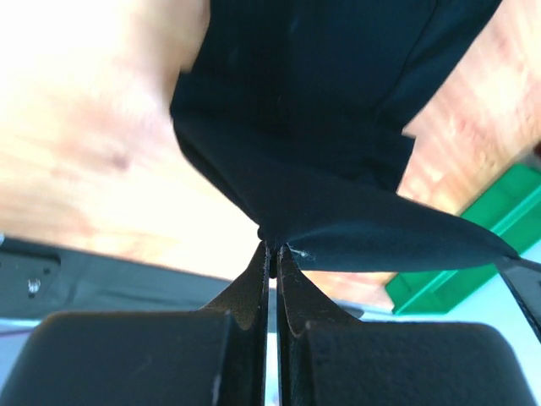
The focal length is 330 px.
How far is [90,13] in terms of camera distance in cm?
21.6

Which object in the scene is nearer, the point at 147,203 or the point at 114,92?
the point at 114,92

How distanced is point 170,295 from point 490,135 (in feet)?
1.680

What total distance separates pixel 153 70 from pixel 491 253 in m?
0.312

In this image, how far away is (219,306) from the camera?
0.081 meters

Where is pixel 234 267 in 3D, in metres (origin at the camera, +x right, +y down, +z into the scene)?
(-0.058, 0.087, 0.461)

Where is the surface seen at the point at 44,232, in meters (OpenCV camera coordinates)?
(-0.221, 0.025, 0.310)

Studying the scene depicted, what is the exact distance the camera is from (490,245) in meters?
0.270

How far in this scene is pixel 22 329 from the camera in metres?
0.376

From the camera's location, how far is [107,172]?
29.5cm

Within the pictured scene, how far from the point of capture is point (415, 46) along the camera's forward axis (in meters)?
0.326

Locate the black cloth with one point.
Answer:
[338,169]

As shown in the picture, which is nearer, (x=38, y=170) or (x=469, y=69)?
(x=38, y=170)

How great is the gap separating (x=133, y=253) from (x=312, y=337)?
37.4 centimetres

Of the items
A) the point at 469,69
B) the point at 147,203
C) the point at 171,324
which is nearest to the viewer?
the point at 171,324

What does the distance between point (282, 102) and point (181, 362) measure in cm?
29.9

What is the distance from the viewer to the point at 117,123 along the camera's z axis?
26.9 cm

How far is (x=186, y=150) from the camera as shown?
29.6cm
